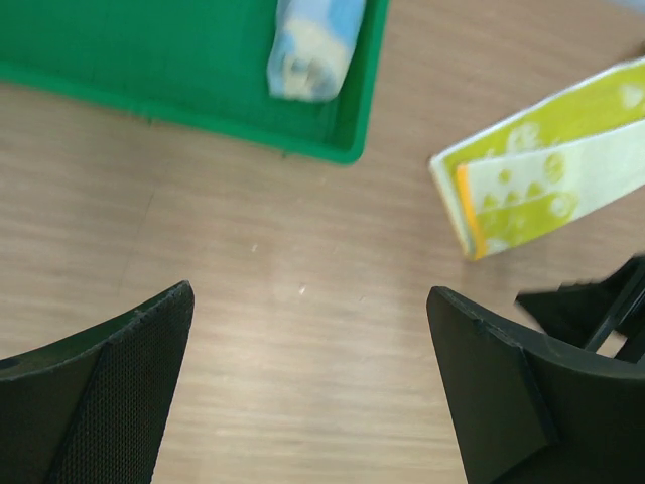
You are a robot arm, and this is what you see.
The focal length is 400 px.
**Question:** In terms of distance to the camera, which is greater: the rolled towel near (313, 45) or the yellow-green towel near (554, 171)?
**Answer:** the yellow-green towel

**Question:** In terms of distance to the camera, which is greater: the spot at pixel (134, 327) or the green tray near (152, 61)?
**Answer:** the green tray near (152, 61)

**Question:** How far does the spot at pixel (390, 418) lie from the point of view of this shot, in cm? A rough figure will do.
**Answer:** 42 centimetres

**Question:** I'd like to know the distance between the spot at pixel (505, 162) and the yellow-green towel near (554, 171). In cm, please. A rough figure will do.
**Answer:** 7 centimetres

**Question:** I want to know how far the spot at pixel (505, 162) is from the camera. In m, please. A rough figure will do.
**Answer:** 0.45 metres

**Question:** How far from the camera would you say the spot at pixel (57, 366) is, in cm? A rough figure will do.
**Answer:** 7 centimetres

